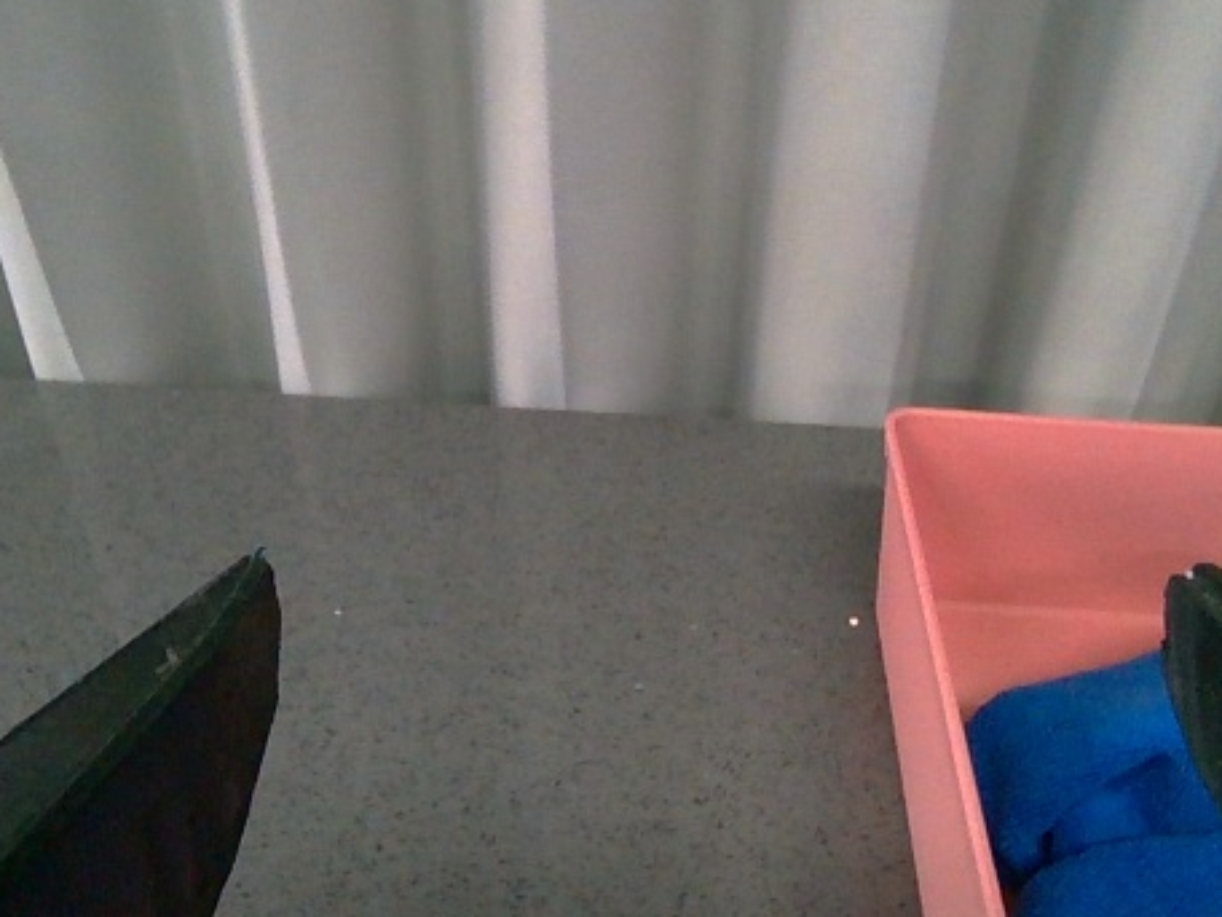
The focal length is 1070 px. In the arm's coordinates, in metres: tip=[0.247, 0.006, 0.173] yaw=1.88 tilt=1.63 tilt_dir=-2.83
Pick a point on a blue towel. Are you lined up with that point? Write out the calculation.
Blue towel: at (1113, 821)
Spot straight below the gripper: below the picture
Error right in the picture ~ 0.148 m
Error up in the picture ~ 0.153 m
Picture right, in the arm's axes = (cos(yaw), sin(yaw)) = (cos(1.88), sin(1.88)) = (-0.304, 0.953)
Picture up, in the arm's axes = (-sin(yaw), cos(yaw)) = (-0.953, -0.304)
Move = error right * picture right + error up * picture up = 0.148 * (-0.304, 0.953) + 0.153 * (-0.953, -0.304) = (-0.191, 0.095) m
New position = tip + move = (0.247, 0.006) + (-0.191, 0.095) = (0.056, 0.101) m
Distance to move = sqrt((-0.191)**2 + 0.095**2) = 0.213 m
Lined up (within 0.02 m)? 0.213 >= 0.02, so no
